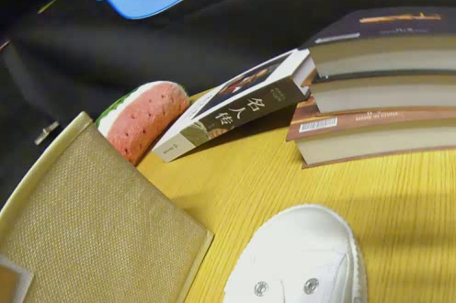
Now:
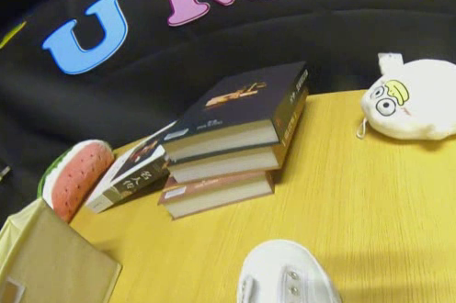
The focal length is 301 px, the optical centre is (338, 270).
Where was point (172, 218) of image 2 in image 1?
[303, 166]
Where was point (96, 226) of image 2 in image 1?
[168, 177]
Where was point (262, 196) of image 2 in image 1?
out of view
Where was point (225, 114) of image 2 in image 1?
[419, 25]
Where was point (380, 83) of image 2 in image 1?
out of view
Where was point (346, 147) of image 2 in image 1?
out of view
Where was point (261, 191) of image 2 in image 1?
out of view
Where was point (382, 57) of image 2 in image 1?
out of view
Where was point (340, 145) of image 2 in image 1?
out of view
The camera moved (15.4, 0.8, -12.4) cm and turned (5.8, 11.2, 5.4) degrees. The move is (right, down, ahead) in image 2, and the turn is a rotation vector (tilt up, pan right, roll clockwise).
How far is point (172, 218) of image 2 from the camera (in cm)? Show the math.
Same point in image 1: (303, 166)
Lens distortion: too large to triangulate
Estimated depth ≈ 40.4 cm
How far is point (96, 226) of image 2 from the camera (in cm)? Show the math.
Same point in image 1: (168, 177)
Lens distortion: too large to triangulate
Estimated depth ≈ 46.1 cm
